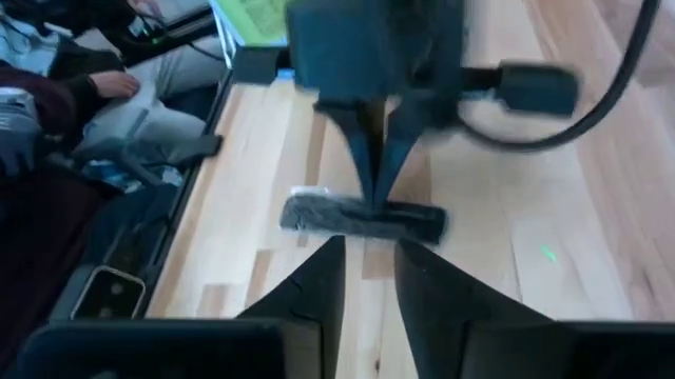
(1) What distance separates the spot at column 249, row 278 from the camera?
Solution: 10 in
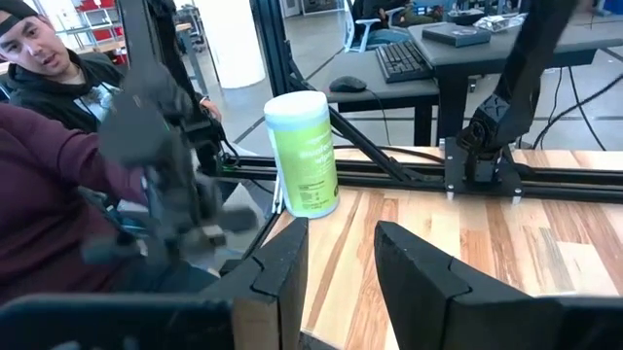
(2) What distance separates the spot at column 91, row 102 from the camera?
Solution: 44 in
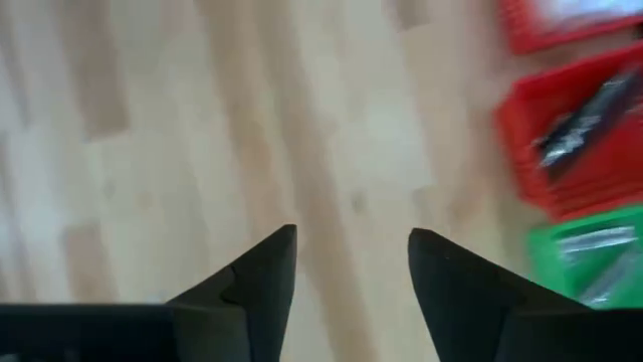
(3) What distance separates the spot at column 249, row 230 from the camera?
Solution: 12 in
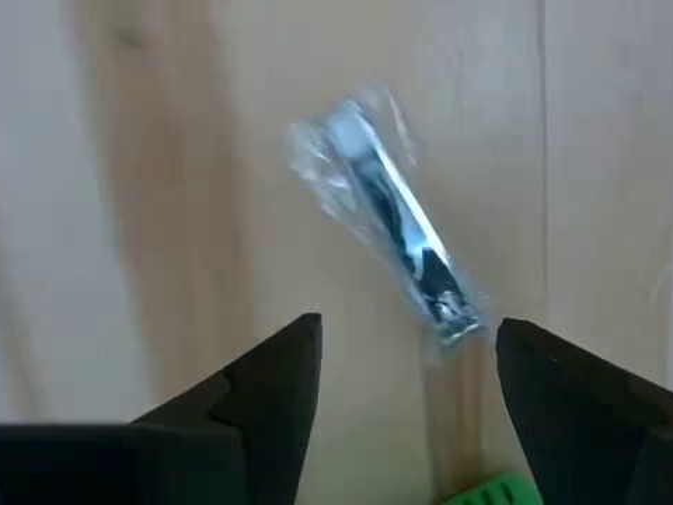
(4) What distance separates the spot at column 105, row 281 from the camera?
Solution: 6 in
